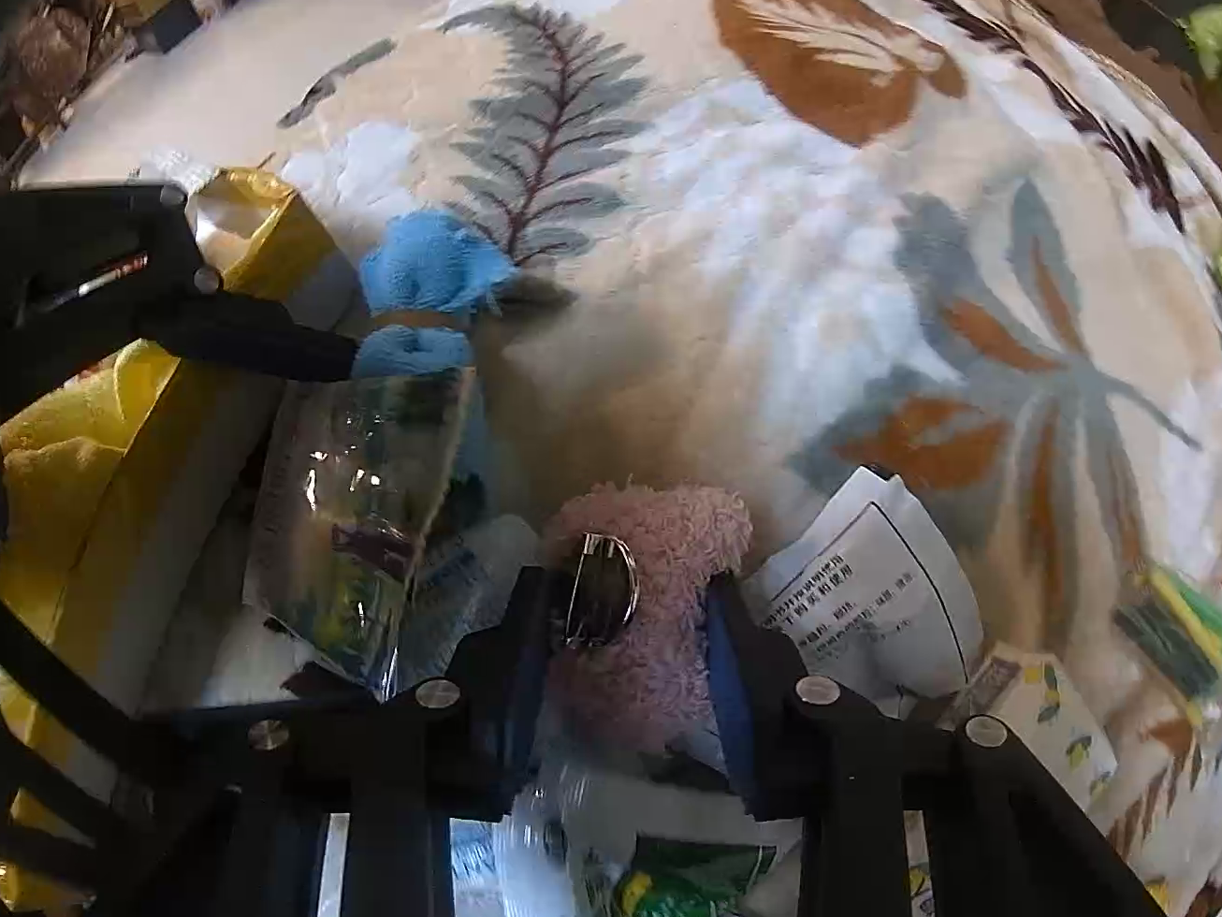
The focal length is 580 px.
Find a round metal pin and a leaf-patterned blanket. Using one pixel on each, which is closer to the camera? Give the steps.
Round metal pin: pixel (600, 589), depth ≈ 11.0 cm
Leaf-patterned blanket: pixel (792, 186), depth ≈ 16.7 cm
Compare the depths: 11.0 < 16.7
Closer to the camera: round metal pin
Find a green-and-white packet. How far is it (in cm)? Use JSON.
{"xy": [661, 916], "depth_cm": 9.5}
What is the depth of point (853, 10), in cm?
20.0
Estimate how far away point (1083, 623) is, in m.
0.118
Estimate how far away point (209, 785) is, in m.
0.051
